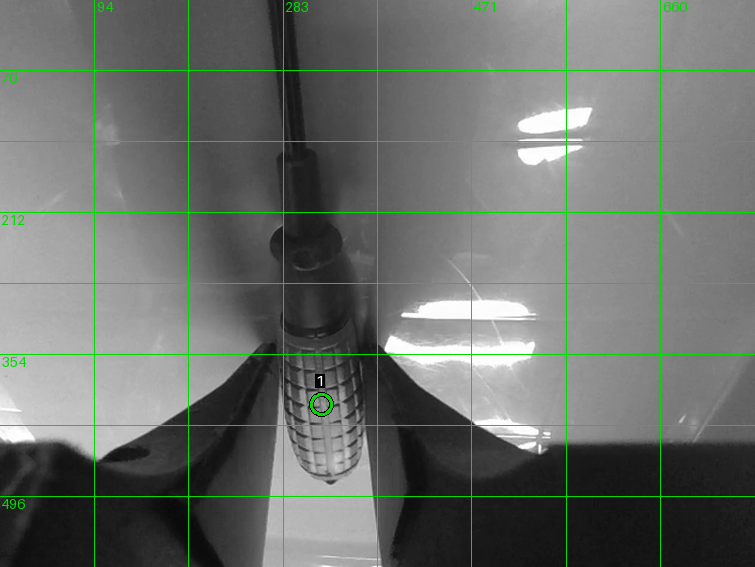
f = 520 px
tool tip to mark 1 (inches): 0.6
